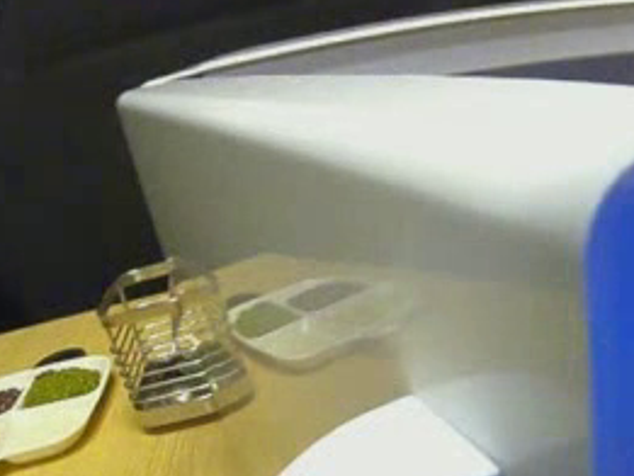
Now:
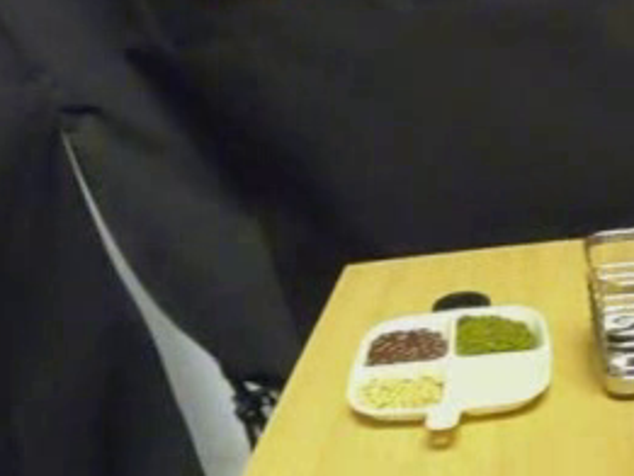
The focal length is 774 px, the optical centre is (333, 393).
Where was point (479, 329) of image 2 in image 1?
[53, 381]
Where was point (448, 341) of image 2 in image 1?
[21, 395]
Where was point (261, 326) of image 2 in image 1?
out of view
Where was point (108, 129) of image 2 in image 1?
out of view
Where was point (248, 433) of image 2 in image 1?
out of view
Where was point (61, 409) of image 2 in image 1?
out of view
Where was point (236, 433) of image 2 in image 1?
out of view
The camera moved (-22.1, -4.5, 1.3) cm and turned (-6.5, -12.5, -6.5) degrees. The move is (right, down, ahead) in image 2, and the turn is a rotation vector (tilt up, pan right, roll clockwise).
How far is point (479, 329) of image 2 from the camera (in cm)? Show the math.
Same point in image 1: (53, 381)
Lens distortion: too large to triangulate
Estimated depth ≈ 68.0 cm
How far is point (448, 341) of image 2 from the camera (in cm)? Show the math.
Same point in image 1: (21, 395)
Lens distortion: too large to triangulate
Estimated depth ≈ 67.7 cm
